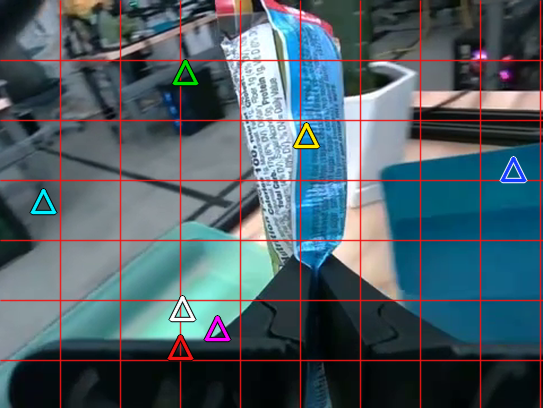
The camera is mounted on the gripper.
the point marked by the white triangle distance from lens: 38.8 cm.
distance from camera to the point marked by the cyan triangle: 296.6 cm.
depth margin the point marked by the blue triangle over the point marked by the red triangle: 32.7 cm.
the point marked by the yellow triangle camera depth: 9.7 cm.
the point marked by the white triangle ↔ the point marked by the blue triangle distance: 36.9 cm.
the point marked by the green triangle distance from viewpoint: 337.2 cm.
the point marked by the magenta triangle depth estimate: 35.4 cm.
